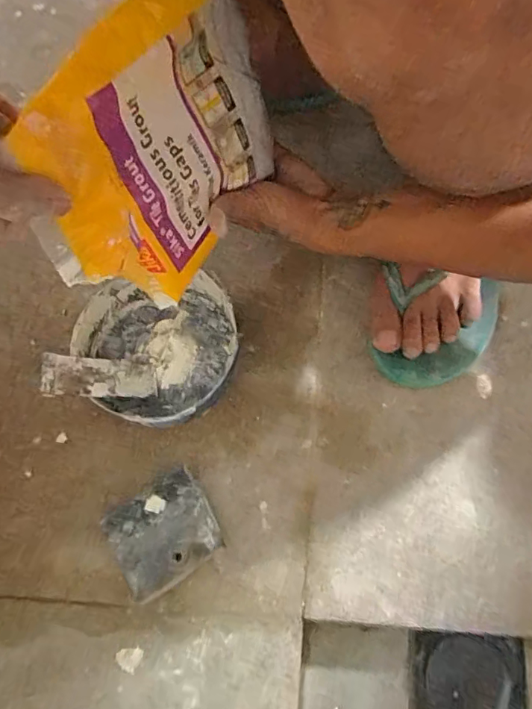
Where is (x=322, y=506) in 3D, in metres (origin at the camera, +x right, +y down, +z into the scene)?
(0.048, 0.127, 0.388)

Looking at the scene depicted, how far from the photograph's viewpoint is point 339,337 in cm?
44.9

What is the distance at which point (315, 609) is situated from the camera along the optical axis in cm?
36.3

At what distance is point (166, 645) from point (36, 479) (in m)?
0.175

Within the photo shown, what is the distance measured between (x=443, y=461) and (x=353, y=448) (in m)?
0.077

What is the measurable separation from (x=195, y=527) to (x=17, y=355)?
24.0 centimetres

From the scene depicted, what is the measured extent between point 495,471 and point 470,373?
90 millimetres

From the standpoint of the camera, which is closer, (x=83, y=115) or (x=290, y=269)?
(x=83, y=115)

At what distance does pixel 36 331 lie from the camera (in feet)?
1.553

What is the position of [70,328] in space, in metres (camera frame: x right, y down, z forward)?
(-0.187, -0.024, 0.476)

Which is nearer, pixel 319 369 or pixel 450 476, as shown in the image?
pixel 450 476

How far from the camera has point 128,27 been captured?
286 mm

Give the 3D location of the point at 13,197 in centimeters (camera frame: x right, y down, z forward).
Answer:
(-12.1, -7.5, 24.3)

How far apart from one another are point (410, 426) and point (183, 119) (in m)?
0.295

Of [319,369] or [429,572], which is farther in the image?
[319,369]

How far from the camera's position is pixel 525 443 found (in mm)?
395

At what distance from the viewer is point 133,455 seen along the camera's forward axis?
41.8 centimetres

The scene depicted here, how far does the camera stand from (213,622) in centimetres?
36.2

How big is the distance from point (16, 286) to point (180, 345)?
0.184 m

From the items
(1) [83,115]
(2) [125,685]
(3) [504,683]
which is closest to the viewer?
(1) [83,115]

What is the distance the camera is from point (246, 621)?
0.360 metres

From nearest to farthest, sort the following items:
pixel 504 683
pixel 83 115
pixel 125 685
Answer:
pixel 83 115 < pixel 125 685 < pixel 504 683

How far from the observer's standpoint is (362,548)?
1.225ft
